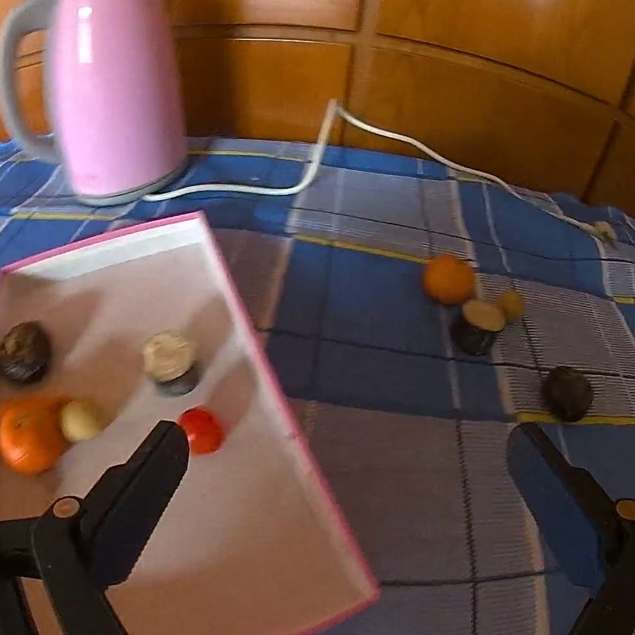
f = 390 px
**Question:** Approaching the dark round fruit at x=568, y=393 to sweep it apart from the orange at x=447, y=274: come at it from the left or right, in camera terms?
**Answer:** Left.

**Question:** If this photo were flipped upside down, would the dark round fruit at x=568, y=393 appear below the orange at x=447, y=274?
**Answer:** No.

**Question:** If the image were flipped vertically, which would be further left, the orange at x=447, y=274 or the dark round fruit at x=568, y=393?
**Answer:** The orange.

